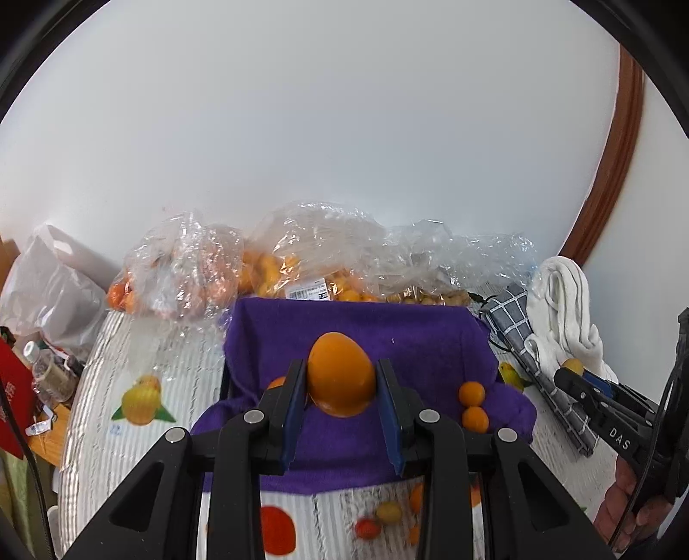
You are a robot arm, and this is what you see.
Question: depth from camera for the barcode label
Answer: About 35.2 cm.

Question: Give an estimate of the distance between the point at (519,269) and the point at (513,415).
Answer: About 21.9 cm.

